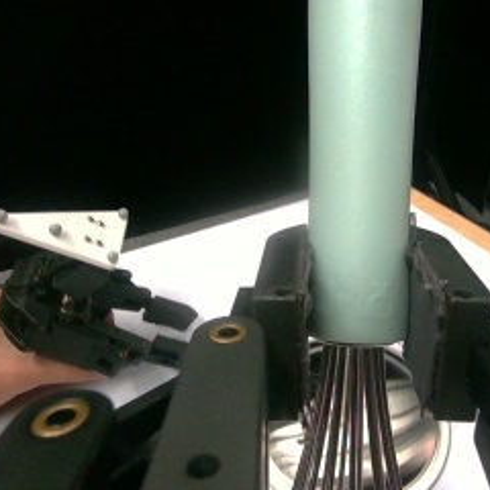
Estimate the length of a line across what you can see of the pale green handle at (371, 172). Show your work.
True size ≈ 2.1 cm
Opposite edges: (311, 172), (409, 172)
Size in pixels = 409 - 311 = 98 px
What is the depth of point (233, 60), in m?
1.26
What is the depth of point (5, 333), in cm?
29.0
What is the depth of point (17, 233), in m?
0.25
